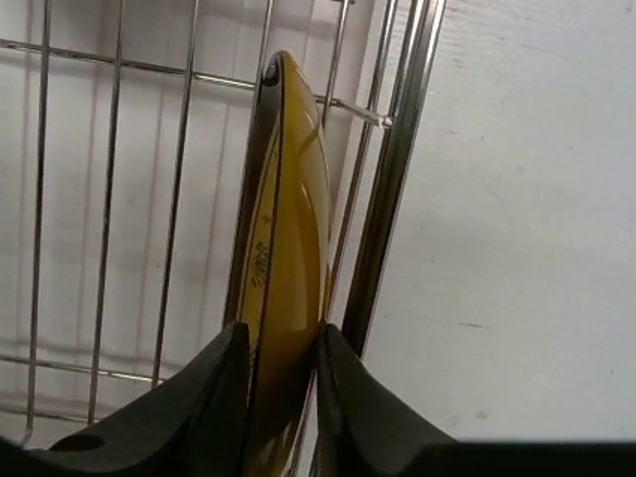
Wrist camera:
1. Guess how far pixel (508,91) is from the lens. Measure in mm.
267 millimeters
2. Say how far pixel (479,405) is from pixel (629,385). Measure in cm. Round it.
8 centimeters
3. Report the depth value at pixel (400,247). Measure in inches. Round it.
11 inches
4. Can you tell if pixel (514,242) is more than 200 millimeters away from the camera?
Yes
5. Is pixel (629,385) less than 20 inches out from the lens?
Yes
